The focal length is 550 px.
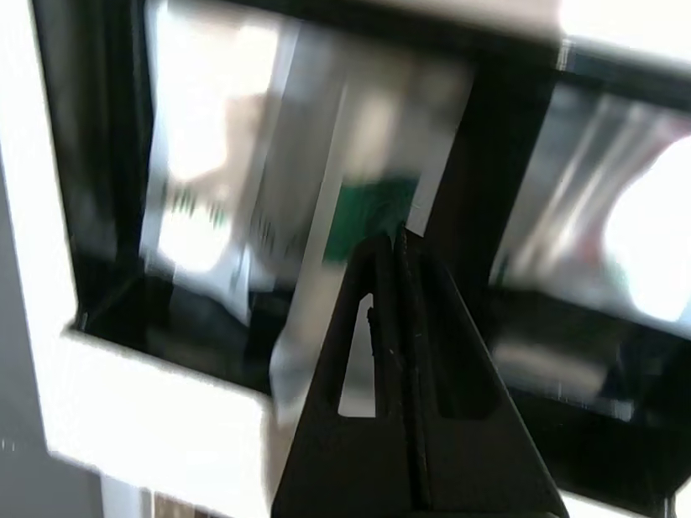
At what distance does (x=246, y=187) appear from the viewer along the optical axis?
0.17 meters

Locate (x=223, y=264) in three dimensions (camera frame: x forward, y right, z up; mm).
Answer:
(190, -42, -2)

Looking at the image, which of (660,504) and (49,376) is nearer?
(660,504)

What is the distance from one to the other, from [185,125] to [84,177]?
3.7 centimetres

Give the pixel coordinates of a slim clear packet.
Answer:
[305, 337]

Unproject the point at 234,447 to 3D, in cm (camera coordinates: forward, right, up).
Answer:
(27.6, -5.7, -9.6)

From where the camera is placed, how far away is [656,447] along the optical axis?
0.18 meters

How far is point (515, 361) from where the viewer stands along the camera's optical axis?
0.20 meters

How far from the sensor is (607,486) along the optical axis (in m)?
0.17

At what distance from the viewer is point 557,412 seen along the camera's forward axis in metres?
0.20

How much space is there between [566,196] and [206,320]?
13.0 centimetres

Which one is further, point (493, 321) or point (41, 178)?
point (41, 178)

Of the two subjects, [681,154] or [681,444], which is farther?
[681,444]

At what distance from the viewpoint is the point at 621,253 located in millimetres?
158

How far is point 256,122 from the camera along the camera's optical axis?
0.16m

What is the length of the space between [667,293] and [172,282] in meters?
0.17

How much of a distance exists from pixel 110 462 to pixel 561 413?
24.7cm

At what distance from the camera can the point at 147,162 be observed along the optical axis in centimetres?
18.2
